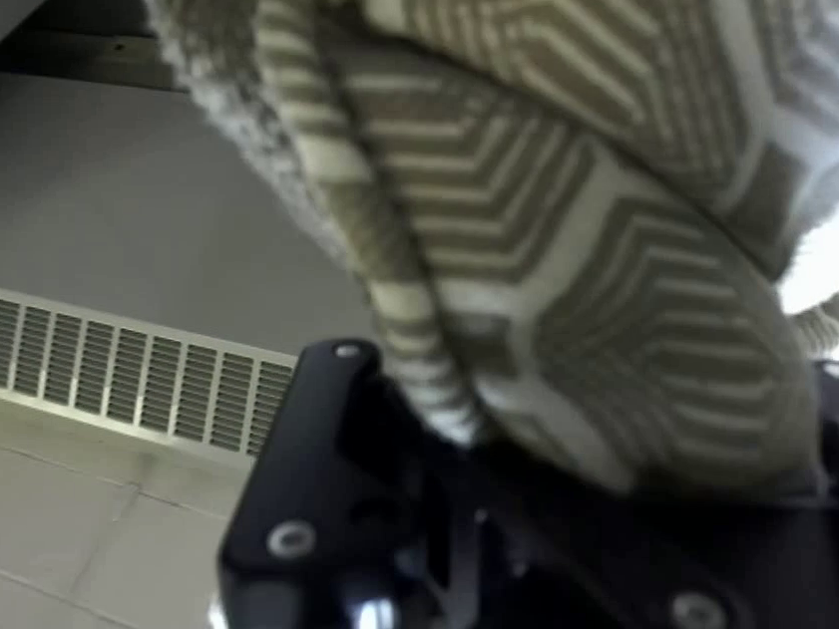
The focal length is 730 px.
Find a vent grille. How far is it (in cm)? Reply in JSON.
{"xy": [173, 386], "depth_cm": 92.9}
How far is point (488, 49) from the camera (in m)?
0.076
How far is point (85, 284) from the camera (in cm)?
100.2
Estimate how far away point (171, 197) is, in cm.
109.1
